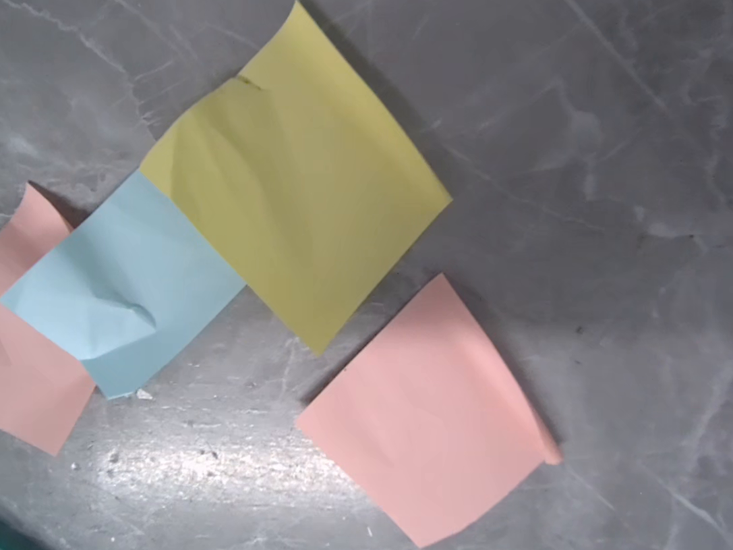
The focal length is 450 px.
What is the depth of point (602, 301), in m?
0.157
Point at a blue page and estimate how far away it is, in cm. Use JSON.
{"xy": [120, 290], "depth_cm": 15.7}
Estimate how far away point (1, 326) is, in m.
0.154
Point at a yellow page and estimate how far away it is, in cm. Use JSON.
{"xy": [295, 178], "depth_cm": 14.9}
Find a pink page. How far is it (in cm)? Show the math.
Position in the image: (430, 417)
Edges: (366, 344), (487, 512)
Size in pixels = sqrt((487 - 366)^2 + (512 - 344)^2) = 207 px
Physical size: about 7.6 cm
Depth = focal length * physical size / size in pixels = 450 * 7.6 / 207 = 16.5 cm
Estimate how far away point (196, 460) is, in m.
0.178
